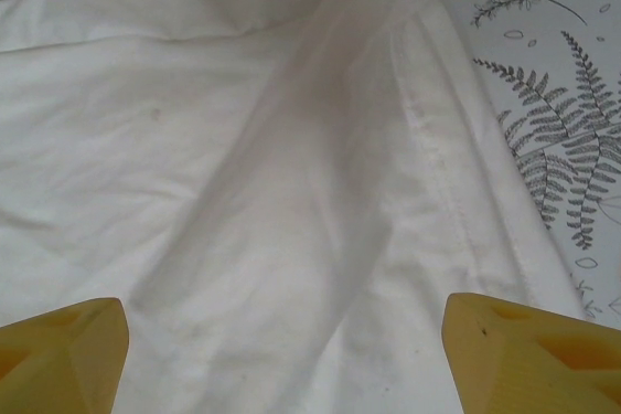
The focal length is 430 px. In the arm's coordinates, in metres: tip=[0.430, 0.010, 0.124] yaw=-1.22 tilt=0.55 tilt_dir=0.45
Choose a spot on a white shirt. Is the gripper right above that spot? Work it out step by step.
White shirt: pixel (255, 163)
Spot straight below the gripper: (297, 253)
Offset right in the picture ≈ -0.019 m
Offset up in the picture ≈ 0.042 m
Picture right, in the arm's axes = (cos(yaw), sin(yaw)) = (cos(-1.22), sin(-1.22)) = (0.344, -0.939)
Picture up, in the arm's axes = (-sin(yaw), cos(yaw)) = (0.939, 0.344)
Move = offset right × picture right + offset up × picture up = -0.019 × (0.344, -0.939) + 0.042 × (0.939, 0.344) = (0.033, 0.032) m
New position = tip + move = (0.430, 0.010) + (0.033, 0.032) = (0.463, 0.042) m
Distance to move = √(0.033² + 0.032²) = 0.046 m
Lined up (within 0.02 m)? 0.046 ≥ 0.02, so no
